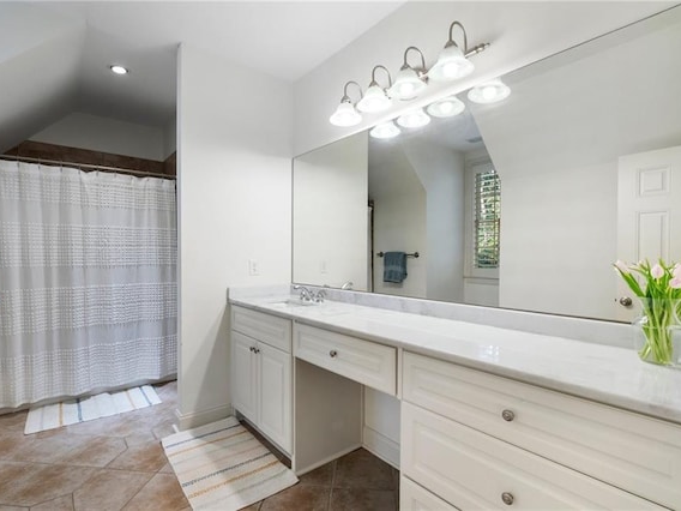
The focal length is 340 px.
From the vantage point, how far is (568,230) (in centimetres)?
133

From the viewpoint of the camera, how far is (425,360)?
1.14 meters

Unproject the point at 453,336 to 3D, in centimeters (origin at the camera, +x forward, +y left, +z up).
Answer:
(131, -43, -31)

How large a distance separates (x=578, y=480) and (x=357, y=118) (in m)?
1.91

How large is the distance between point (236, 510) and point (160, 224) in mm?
2317

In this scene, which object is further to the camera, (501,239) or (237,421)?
(237,421)

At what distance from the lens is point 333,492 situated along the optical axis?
1669mm

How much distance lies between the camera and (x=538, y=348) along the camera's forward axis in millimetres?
1149

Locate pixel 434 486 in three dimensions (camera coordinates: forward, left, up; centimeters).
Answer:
(111, -31, -75)

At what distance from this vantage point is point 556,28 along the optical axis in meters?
1.32

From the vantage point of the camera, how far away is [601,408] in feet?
2.57

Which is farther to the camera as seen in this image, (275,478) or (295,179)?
(295,179)

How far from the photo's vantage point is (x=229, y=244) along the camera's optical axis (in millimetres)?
2372

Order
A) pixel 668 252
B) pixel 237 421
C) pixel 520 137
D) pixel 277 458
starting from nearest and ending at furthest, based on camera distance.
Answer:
pixel 668 252 < pixel 520 137 < pixel 277 458 < pixel 237 421

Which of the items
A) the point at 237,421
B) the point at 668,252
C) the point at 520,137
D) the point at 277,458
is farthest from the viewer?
the point at 237,421

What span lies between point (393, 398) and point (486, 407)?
987 mm

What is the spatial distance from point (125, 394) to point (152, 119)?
263 cm

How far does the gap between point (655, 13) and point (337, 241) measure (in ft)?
6.02

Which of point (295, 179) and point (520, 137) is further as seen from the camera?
point (295, 179)

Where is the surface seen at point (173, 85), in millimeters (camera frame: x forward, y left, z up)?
(2743, 1379, 1398)

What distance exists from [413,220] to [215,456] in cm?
178

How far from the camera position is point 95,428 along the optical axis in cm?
220

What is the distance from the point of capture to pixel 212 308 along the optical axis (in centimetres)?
230
